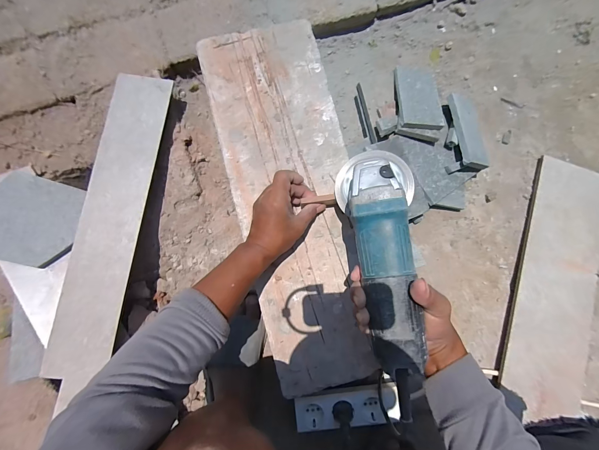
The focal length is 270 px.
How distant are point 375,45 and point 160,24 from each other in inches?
16.86

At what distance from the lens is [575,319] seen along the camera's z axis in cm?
52.5

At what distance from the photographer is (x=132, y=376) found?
0.227 metres

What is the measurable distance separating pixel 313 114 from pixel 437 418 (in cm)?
44.7

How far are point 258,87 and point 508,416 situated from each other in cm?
53.7

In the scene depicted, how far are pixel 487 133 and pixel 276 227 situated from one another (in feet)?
1.694

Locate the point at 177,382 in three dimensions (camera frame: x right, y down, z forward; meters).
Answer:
(-0.116, 0.151, 0.255)

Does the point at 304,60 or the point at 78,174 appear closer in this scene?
the point at 304,60

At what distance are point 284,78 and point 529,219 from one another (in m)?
0.552

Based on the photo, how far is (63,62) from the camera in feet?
1.564

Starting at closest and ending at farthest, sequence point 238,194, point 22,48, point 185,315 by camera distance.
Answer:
point 185,315 → point 238,194 → point 22,48

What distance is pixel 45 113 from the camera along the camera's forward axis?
489 millimetres

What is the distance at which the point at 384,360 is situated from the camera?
11.30 inches

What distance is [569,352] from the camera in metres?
0.518

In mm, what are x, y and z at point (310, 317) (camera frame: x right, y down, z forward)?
(17, 145, 418)

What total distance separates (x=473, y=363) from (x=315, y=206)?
27.8cm

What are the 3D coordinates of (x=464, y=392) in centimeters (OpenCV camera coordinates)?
(18.0, 18.2, 29.0)

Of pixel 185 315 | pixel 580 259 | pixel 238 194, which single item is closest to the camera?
pixel 185 315

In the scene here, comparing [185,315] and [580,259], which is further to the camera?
[580,259]

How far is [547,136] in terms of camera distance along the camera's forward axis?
583 millimetres

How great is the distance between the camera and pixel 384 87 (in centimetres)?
56.4

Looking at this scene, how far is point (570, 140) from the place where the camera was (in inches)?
22.86

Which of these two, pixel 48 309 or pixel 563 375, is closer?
pixel 48 309
